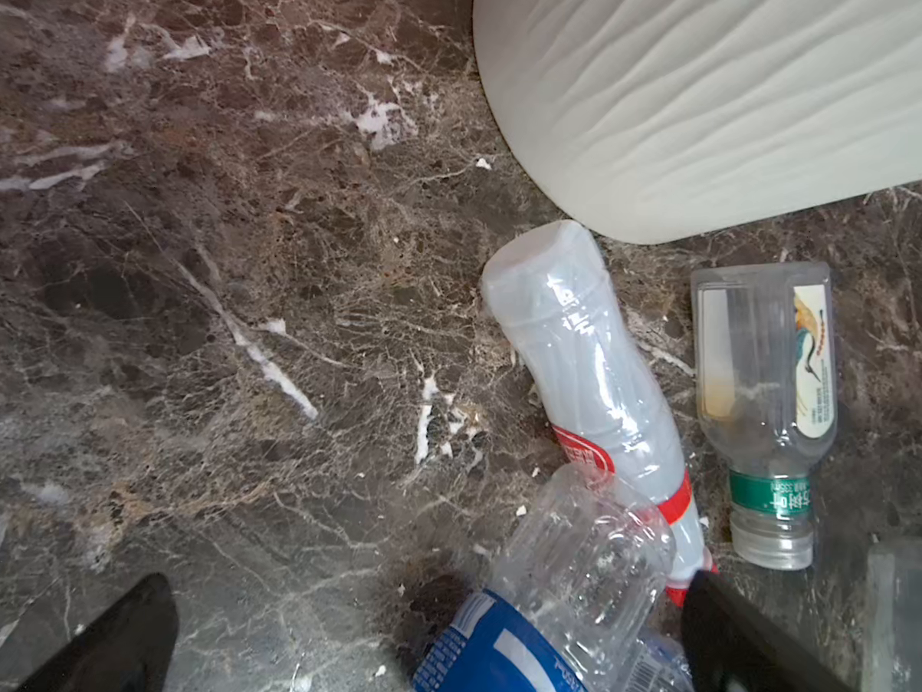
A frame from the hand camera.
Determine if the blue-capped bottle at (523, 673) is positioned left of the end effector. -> no
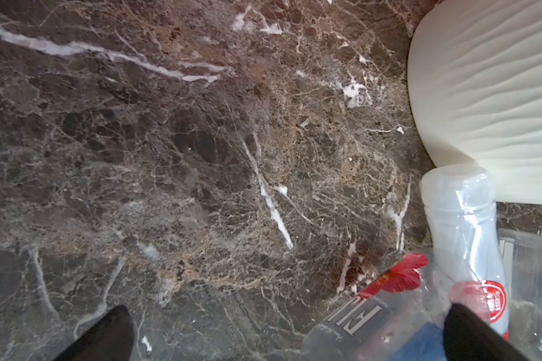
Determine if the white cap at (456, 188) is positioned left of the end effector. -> no
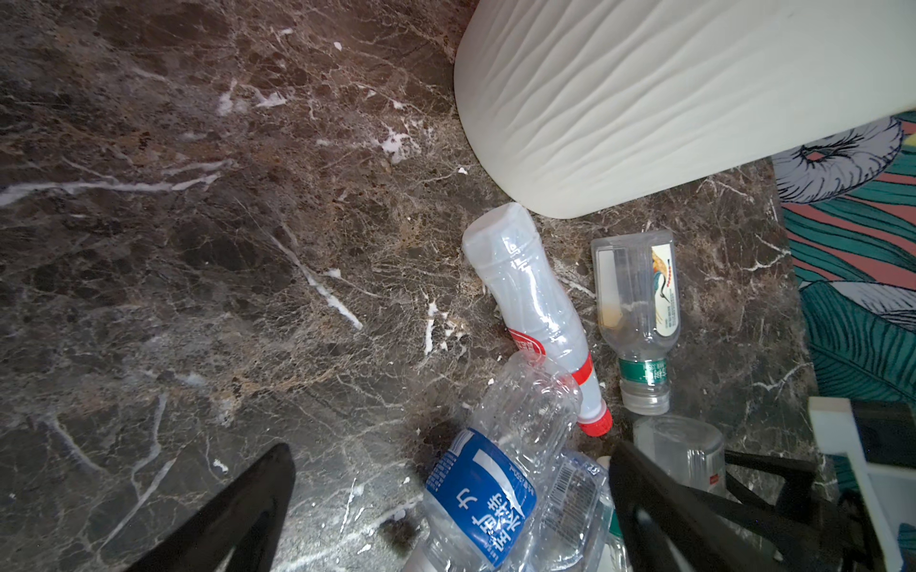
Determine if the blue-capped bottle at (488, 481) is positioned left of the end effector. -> no
